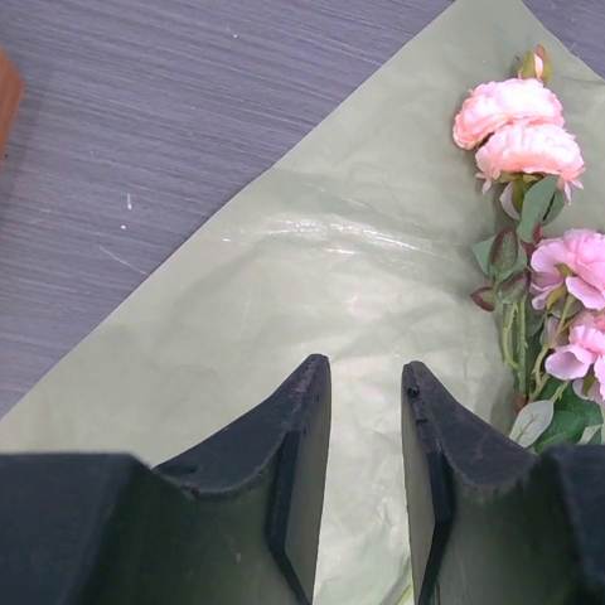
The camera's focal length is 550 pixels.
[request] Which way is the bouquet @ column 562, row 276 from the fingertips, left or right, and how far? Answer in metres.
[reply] right by 0.134
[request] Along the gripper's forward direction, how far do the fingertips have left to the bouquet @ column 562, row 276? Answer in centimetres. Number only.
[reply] 17.3
